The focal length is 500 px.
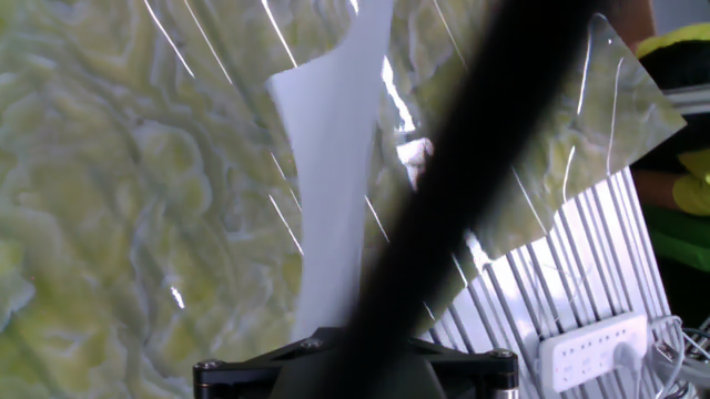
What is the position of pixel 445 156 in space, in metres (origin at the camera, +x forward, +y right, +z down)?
(0.641, 0.110, -0.064)

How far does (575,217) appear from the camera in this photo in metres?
0.775

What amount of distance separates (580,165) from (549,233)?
116 millimetres

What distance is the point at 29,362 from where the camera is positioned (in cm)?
42.7

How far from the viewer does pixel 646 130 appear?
72.2cm

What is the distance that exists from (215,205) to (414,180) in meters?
0.245

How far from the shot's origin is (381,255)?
0.599 meters

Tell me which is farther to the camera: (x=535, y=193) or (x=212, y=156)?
(x=535, y=193)

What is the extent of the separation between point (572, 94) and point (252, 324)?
56.7 centimetres

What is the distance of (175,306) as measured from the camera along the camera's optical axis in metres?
0.486

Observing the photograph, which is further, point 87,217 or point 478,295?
point 478,295

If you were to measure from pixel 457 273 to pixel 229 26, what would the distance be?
0.408 m

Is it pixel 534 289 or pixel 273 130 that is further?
pixel 534 289

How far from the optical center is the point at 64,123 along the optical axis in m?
0.429

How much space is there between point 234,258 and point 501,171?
38.4 cm

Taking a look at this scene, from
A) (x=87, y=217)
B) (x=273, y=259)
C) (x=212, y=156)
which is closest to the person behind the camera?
(x=87, y=217)

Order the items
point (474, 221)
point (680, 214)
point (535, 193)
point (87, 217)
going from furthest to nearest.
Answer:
point (680, 214)
point (535, 193)
point (474, 221)
point (87, 217)

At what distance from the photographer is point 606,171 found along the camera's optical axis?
765mm

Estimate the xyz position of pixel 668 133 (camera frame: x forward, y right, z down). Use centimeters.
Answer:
(70.3, 43.2, -10.2)

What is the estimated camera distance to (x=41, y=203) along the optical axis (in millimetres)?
424

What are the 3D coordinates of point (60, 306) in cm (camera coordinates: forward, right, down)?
(43.6, -25.9, 8.7)

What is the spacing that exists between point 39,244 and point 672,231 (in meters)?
1.549

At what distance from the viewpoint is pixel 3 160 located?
16.06 inches
